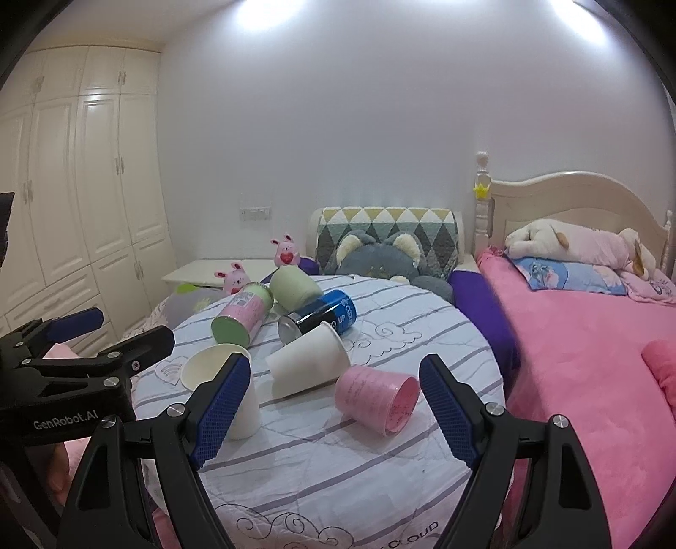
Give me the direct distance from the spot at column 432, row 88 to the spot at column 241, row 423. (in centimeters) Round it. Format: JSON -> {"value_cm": 142}
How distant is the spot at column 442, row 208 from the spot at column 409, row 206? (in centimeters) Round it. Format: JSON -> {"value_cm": 17}
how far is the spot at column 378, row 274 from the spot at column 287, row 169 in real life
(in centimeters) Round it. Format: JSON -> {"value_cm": 81}
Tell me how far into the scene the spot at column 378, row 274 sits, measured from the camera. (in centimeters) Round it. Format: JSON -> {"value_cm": 103}
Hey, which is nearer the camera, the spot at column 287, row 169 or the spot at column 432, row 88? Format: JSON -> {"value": "spot at column 432, row 88"}
